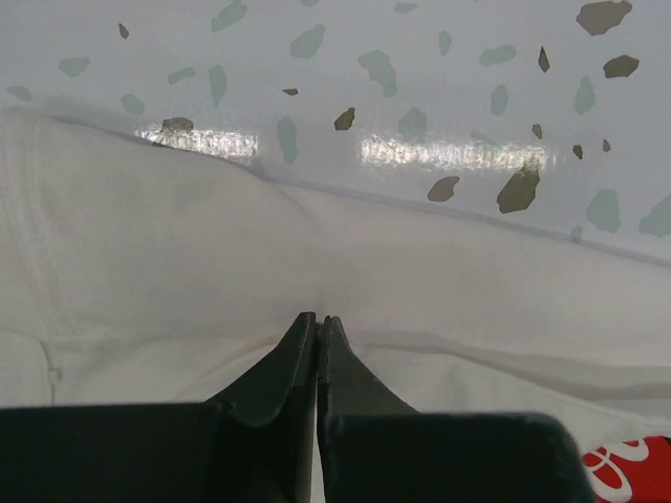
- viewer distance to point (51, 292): 16.2 cm
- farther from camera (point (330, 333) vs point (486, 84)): point (486, 84)
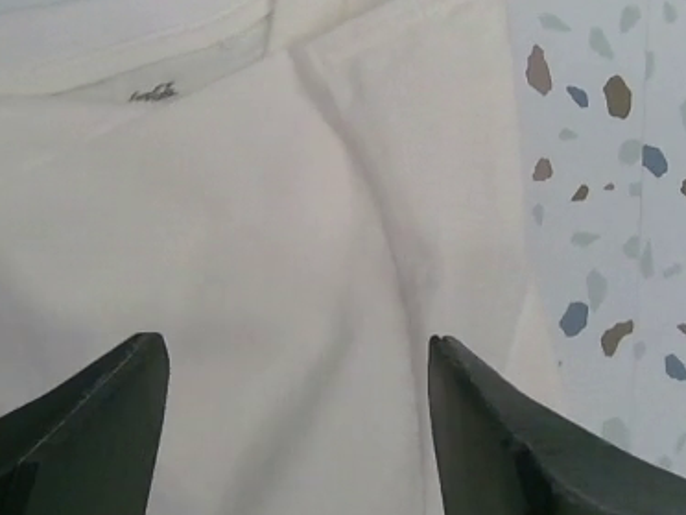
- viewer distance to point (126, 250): 24.5 cm
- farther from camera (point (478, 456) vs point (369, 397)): point (369, 397)
